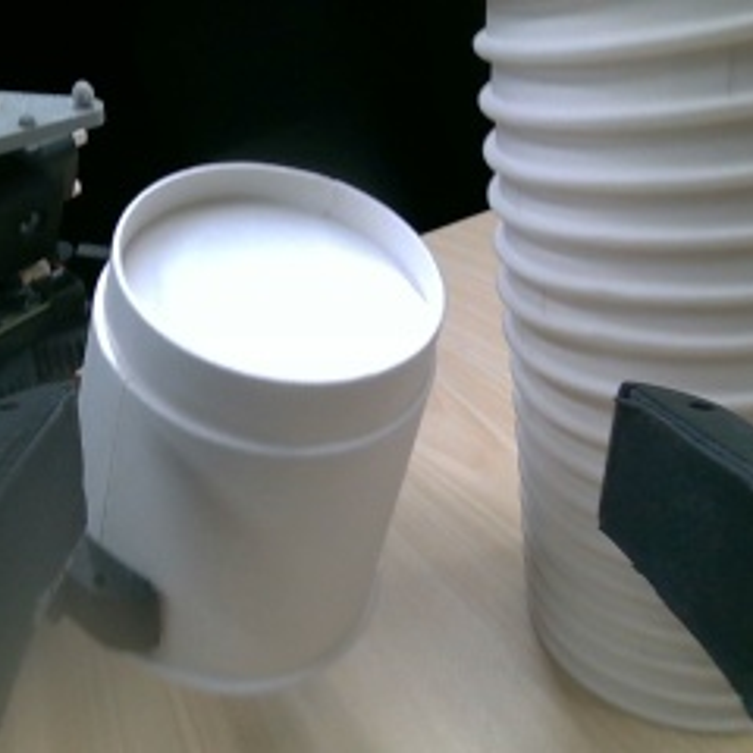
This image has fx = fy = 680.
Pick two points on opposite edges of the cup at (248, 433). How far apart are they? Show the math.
Real size: about 11.4 cm
Opposite edges: (207, 687), (291, 169)
Size in the image = sqrt((291 - 207)^2 + (687 - 169)^2) = 525 px
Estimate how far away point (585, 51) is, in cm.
11.9
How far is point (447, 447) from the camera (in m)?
0.331
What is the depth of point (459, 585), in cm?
25.6
